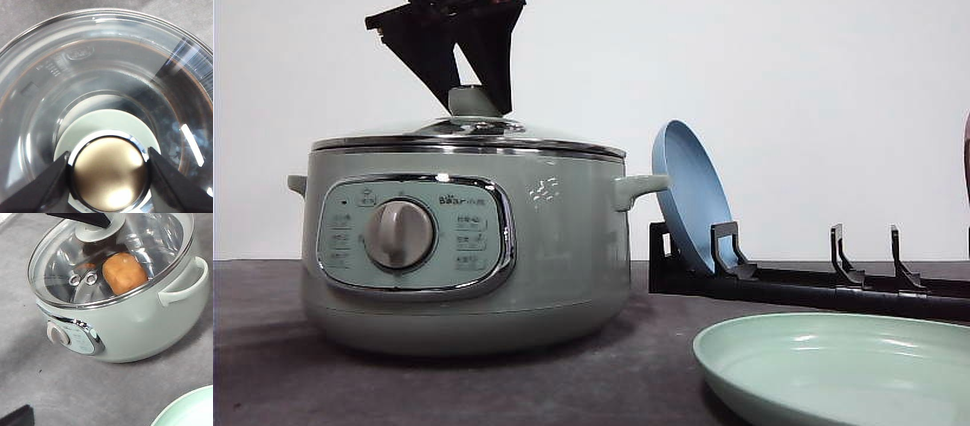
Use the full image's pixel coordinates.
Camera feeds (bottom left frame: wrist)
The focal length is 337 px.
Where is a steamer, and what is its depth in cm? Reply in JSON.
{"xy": [144, 327], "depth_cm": 42.1}
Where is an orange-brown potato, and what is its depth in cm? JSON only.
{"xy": [124, 272], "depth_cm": 48.1}
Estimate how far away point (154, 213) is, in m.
0.515
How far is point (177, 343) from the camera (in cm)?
49.8
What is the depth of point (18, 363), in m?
0.566
